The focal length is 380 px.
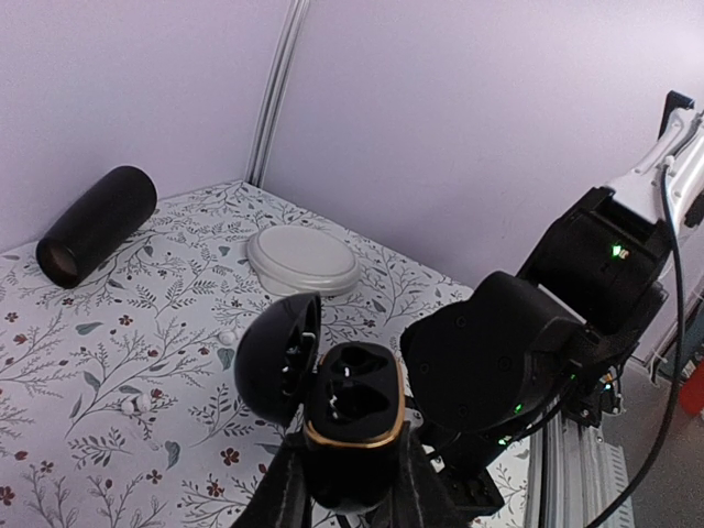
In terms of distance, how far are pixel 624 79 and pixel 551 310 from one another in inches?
25.80

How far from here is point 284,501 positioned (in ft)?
0.212

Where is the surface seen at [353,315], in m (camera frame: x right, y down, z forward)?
(0.007, 0.078, 0.516)

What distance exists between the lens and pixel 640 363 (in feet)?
2.064

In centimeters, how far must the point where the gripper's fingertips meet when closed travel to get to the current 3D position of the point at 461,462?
15.4

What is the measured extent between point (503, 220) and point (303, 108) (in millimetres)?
489

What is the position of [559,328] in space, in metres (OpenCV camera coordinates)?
(0.090, 0.030, 0.141)

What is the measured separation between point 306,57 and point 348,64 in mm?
104

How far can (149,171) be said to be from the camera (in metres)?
0.583

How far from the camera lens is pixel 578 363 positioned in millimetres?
169

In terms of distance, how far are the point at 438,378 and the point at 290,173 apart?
75.6 cm

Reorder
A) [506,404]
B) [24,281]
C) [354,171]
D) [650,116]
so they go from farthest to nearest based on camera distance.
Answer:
[354,171], [650,116], [24,281], [506,404]

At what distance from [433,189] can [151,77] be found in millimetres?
558

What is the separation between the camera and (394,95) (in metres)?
0.695

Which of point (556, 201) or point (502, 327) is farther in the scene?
point (556, 201)

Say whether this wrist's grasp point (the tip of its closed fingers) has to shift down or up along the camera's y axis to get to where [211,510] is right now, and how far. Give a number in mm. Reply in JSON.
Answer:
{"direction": "down", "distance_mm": 140}

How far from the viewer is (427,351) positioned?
16.4cm

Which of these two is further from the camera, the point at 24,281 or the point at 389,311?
the point at 389,311

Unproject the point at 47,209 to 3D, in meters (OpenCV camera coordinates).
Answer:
(-0.439, -0.072, 0.422)

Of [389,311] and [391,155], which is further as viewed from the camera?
[391,155]

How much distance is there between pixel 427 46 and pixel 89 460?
79.2cm

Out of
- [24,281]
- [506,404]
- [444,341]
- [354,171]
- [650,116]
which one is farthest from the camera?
[354,171]

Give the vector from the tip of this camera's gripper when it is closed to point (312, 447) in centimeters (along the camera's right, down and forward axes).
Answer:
(-0.8, -1.2, -2.1)

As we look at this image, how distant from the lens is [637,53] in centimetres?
47.1

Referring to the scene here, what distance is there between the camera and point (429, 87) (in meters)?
0.662

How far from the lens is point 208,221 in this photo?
0.623 meters

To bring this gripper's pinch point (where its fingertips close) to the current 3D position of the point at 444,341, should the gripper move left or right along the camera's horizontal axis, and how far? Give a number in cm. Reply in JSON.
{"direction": "right", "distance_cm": 4.2}
